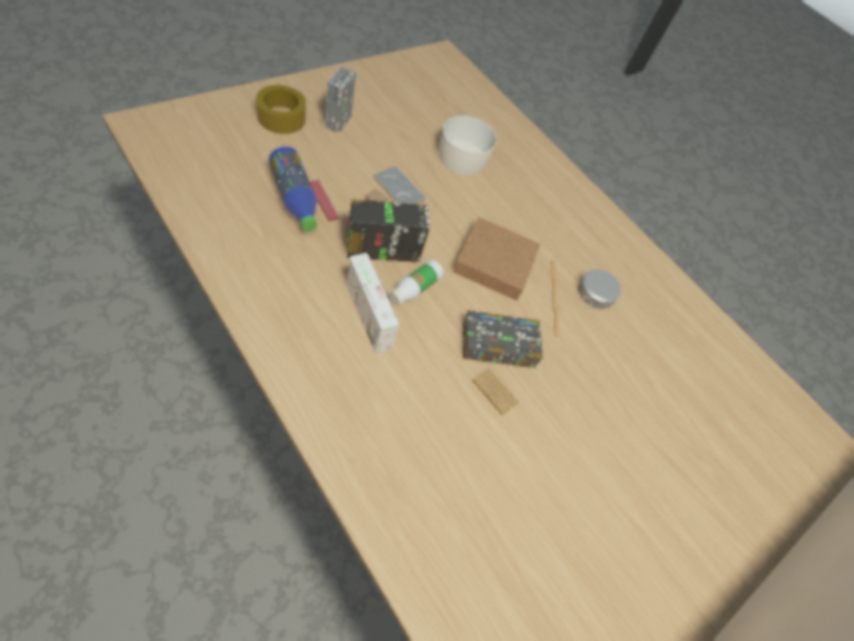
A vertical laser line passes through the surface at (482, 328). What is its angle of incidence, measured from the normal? 0 deg
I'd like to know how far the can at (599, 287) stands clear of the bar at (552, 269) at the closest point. 4.6 cm
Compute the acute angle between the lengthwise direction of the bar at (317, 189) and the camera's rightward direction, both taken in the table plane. 62 deg
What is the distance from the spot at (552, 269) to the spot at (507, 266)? 12.6 cm
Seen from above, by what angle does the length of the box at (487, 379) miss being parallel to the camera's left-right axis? 50 deg
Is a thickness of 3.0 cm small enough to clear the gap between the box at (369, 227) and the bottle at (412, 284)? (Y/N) N
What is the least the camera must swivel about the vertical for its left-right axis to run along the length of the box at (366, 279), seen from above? 66 deg
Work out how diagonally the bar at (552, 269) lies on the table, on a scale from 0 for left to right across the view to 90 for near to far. 85 deg
